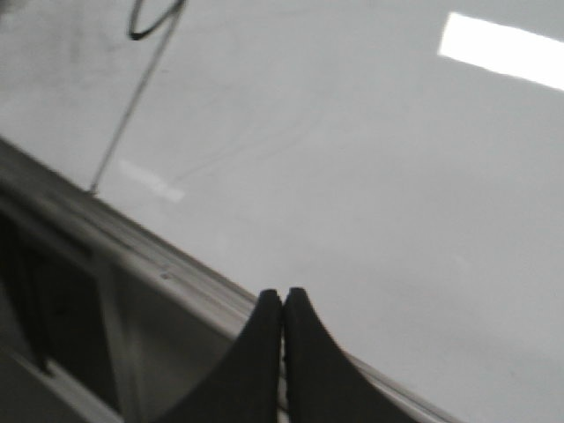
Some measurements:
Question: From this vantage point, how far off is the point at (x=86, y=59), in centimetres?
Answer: 24.3

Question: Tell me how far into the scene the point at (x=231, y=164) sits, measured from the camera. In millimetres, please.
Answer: 207

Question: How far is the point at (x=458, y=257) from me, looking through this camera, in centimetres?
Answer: 17.0

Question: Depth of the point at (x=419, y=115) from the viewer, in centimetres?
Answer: 18.0

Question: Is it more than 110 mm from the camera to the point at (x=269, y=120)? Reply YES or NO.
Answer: YES

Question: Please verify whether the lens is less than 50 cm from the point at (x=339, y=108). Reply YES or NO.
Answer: YES

